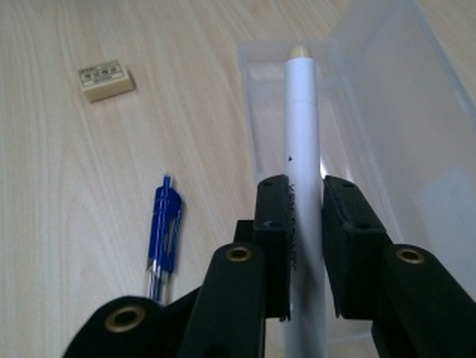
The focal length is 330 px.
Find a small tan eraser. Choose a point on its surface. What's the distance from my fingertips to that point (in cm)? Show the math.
Where the fingertips would meet: at (297, 197), depth ≈ 11.2 cm
Small tan eraser: at (105, 81), depth ≈ 22.4 cm
Forward = object depth - fingertip depth = 22.4 - 11.2 = 11.2 cm
Right of the fingertips ≈ -12.4 cm
Down from the fingertips ≈ -7.3 cm
Distance = √(forward² + right² + down²) = √(11.2² + (-12.4)² + (-7.3)²) = 18.2 cm
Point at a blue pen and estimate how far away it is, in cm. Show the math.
Position in the image: (168, 201)
Opposite edges: (149, 237), (176, 240)
Size in pixels = √((176 - 149)² + (240 - 237)²) = 27 px
Real size ≈ 1.5 cm
Depth = focal length · real size / size in pixels = 330 · 1.5 / 27 = 18.3 cm
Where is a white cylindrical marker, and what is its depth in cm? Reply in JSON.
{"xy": [304, 328], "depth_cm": 7.7}
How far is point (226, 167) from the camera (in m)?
0.216
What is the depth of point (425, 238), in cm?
16.9
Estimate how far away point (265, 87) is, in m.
0.253
